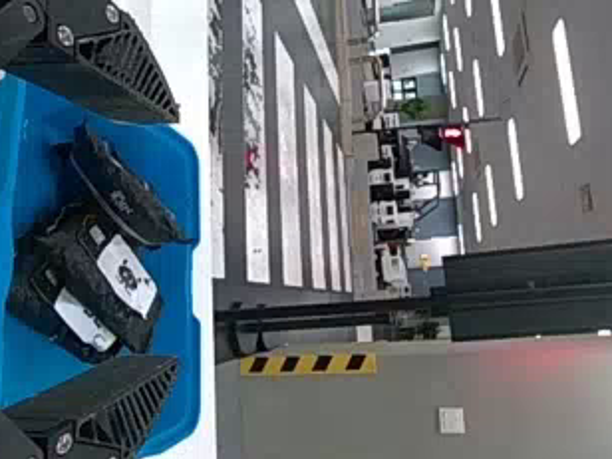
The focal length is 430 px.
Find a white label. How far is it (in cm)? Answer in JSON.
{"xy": [130, 281], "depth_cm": 38.3}
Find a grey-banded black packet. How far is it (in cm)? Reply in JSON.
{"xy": [128, 199], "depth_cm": 37.1}
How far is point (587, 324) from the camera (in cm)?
162.0
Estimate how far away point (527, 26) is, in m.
5.36
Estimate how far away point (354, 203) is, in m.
7.66
